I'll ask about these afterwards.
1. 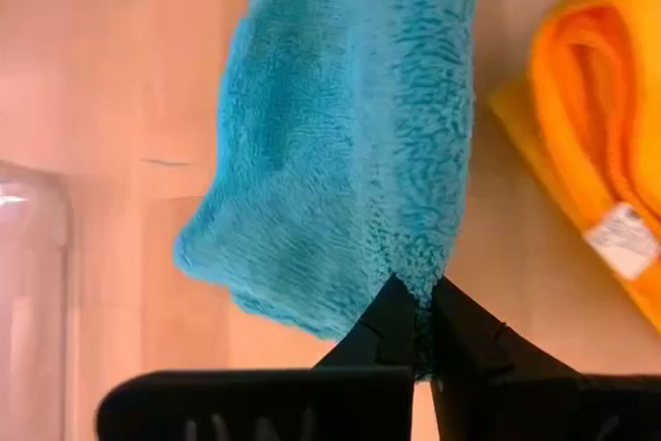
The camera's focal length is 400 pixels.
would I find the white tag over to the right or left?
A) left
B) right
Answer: B
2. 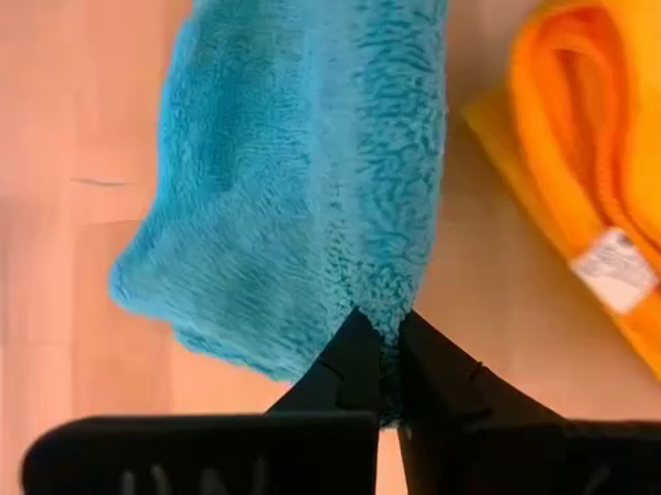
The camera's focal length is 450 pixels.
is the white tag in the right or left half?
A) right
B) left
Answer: A
